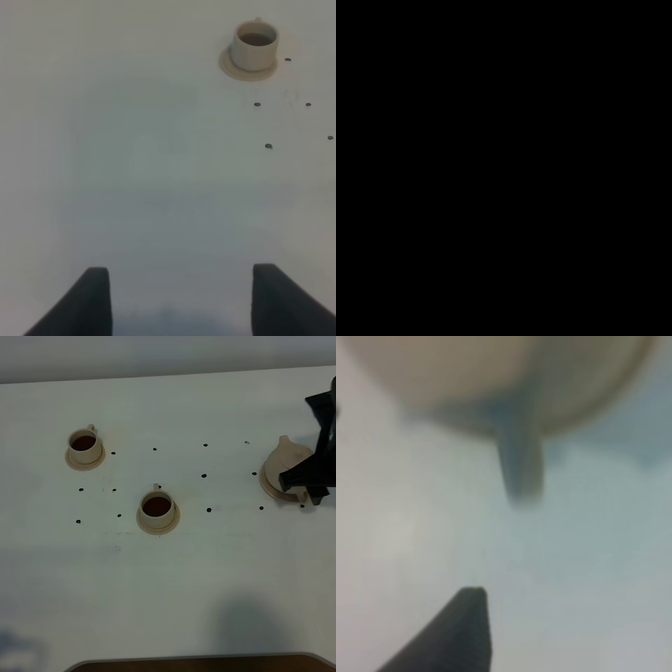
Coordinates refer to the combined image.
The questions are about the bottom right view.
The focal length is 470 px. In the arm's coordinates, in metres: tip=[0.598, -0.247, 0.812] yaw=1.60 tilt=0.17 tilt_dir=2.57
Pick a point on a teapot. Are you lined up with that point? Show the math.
Teapot: at (492, 350)
Spot straight below the gripper: (555, 519)
Gap right in the picture ≈ -0.021 m
Gap up in the picture ≈ 0.065 m
Picture right, in the arm's axes = (cos(yaw), sin(yaw)) = (cos(1.60), sin(1.60)) = (-0.029, 1.000)
Picture up, in the arm's axes = (-sin(yaw), cos(yaw)) = (-1.000, -0.029)
Move = gap right * picture right + gap up * picture up = -0.021 * (-0.029, 1.000) + 0.065 * (-1.000, -0.029) = (-0.064, -0.023) m
Goal = tip + move = (0.598, -0.247) + (-0.064, -0.023) = (0.534, -0.270) m
Length of the move = sqrt((-0.064)^2 + (-0.023)^2) = 0.068 m
Lined up (within 0.02 m)? 0.068 >= 0.02, so no
